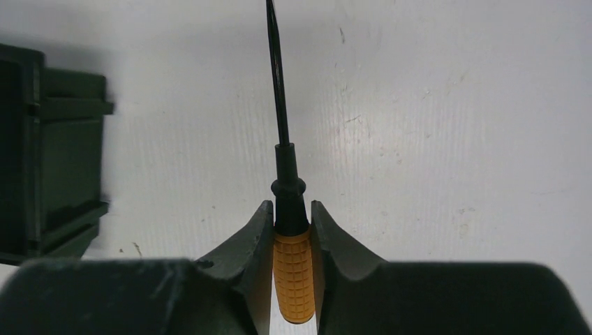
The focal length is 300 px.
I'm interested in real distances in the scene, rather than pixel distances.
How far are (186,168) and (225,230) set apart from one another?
0.220ft

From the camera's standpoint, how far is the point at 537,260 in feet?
0.931

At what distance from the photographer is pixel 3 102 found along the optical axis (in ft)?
0.575

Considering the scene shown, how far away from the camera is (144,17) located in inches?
9.45

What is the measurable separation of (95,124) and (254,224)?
0.687 ft

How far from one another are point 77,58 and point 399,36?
0.267 meters

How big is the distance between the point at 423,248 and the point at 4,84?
0.333 m

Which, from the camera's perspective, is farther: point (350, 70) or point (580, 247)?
point (580, 247)

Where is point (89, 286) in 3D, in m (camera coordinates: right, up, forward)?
(-0.022, -0.012, 0.031)

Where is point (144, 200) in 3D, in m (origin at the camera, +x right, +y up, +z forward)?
(-0.139, -0.028, 0.272)

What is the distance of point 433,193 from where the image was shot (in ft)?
0.887

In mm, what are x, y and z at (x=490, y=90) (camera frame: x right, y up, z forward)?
(164, 67, 251)

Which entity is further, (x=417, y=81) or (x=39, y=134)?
(x=417, y=81)

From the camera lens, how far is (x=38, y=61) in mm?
172

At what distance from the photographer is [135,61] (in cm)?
24.7

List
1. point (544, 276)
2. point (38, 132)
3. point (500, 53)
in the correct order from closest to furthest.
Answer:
point (544, 276), point (38, 132), point (500, 53)

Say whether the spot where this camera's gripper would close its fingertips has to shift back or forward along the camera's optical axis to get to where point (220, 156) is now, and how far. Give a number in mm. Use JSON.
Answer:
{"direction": "forward", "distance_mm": 114}

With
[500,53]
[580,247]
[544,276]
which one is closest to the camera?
[544,276]

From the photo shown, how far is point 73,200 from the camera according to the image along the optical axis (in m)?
0.230

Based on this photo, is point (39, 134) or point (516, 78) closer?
point (39, 134)

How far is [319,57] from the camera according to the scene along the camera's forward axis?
9.71 inches

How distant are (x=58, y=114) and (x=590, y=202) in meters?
0.436

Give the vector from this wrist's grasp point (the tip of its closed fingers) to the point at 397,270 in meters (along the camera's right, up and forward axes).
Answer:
(0.012, 0.007, -0.117)

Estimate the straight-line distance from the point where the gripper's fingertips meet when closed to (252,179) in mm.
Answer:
125

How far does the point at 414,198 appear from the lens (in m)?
0.271

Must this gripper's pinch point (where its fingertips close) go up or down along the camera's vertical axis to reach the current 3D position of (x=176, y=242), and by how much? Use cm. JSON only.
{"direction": "down", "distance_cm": 5.1}

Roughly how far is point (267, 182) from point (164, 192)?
0.094m
